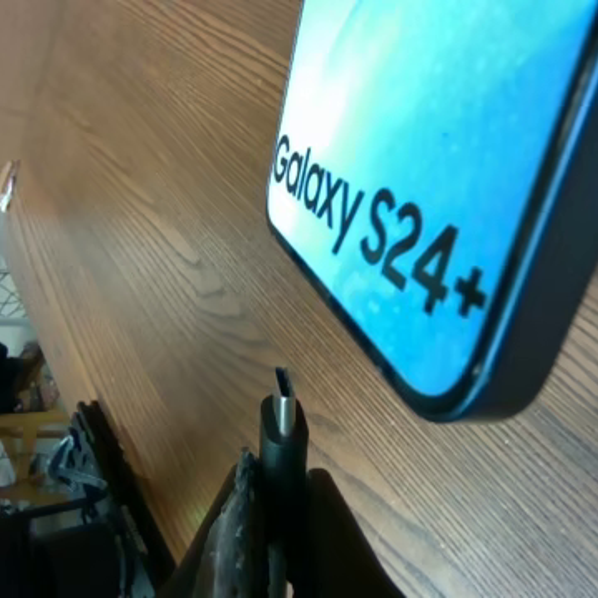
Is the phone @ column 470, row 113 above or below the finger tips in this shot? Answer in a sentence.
The phone @ column 470, row 113 appears above the finger tips in the shot.
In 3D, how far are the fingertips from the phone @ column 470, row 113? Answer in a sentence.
The phone is 7.0 centimeters away.
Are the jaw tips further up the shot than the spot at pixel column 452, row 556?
Yes.
